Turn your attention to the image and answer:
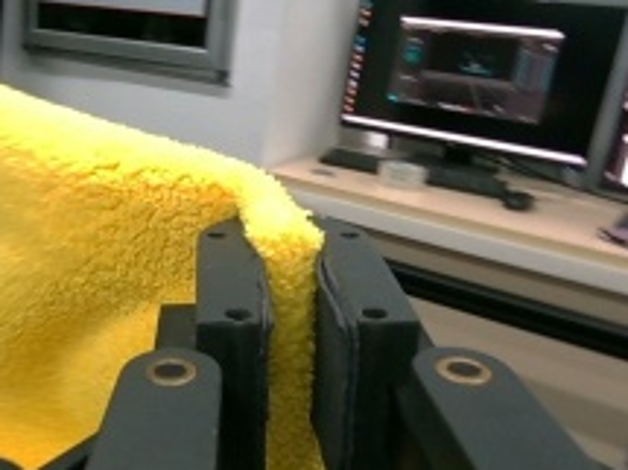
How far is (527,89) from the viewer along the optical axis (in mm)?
1566

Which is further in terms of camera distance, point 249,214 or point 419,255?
point 419,255

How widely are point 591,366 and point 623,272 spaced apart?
0.205 m

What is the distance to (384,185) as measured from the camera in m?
1.437

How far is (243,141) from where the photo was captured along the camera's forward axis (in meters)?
1.413

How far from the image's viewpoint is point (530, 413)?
65 millimetres

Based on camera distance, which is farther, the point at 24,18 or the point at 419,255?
the point at 24,18

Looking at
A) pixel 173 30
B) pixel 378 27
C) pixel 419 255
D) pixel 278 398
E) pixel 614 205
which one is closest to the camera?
pixel 278 398

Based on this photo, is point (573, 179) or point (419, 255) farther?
point (573, 179)

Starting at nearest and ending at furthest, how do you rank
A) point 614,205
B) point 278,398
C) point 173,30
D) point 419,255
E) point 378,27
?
point 278,398, point 419,255, point 173,30, point 614,205, point 378,27

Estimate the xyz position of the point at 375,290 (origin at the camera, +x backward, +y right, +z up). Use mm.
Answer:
(-85, 8, -7)

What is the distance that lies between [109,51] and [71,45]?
4.96 inches

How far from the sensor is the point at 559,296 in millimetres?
1210

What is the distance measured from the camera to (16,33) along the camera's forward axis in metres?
1.578

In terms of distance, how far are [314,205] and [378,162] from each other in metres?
0.281

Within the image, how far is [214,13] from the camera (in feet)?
4.433

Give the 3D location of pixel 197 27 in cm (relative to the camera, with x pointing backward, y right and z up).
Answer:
(-138.4, -26.1, 46.1)

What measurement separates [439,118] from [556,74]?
0.277 meters

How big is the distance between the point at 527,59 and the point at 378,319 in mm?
1606

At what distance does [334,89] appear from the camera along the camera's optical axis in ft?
5.538

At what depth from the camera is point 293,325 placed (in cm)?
9.4

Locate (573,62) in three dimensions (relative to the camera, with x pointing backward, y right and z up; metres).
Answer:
(-1.514, 0.573, 0.387)

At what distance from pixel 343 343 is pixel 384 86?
5.535ft
